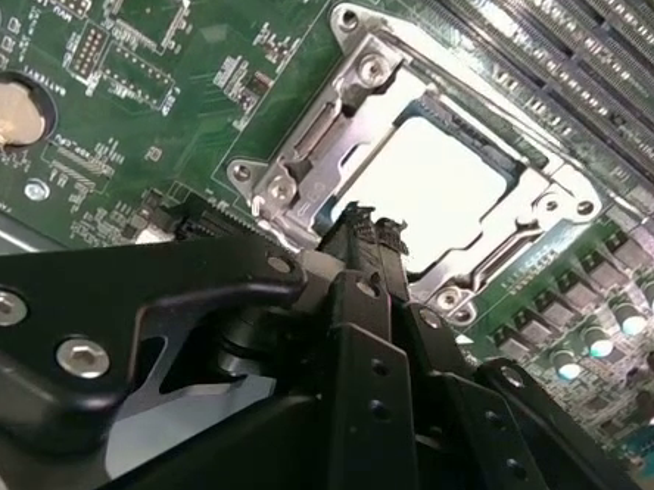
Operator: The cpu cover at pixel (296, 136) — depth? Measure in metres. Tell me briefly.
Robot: Somewhere near 0.175 meters.
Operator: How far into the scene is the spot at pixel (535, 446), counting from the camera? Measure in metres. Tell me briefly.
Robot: Roughly 0.103 meters from the viewpoint.
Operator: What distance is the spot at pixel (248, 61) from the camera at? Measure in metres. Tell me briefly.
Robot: Approximately 0.168 meters.
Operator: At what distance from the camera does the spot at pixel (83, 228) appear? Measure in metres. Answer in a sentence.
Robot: Its depth is about 0.201 meters.
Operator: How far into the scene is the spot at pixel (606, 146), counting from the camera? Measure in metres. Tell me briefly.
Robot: Around 0.175 meters.
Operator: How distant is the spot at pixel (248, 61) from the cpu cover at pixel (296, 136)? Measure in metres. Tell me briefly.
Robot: About 0.025 meters, straight-line.
